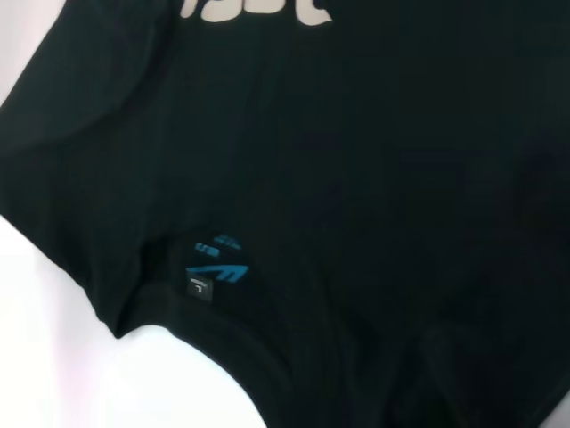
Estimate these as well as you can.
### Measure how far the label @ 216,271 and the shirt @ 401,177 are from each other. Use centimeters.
Best guess: 12.1 centimeters.

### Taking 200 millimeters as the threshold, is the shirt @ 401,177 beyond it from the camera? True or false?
True

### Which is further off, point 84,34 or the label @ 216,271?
Probably point 84,34.

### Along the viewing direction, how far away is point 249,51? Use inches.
12.4 inches or so.

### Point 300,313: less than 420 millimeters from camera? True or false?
True

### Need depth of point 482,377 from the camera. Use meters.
About 0.203 meters.

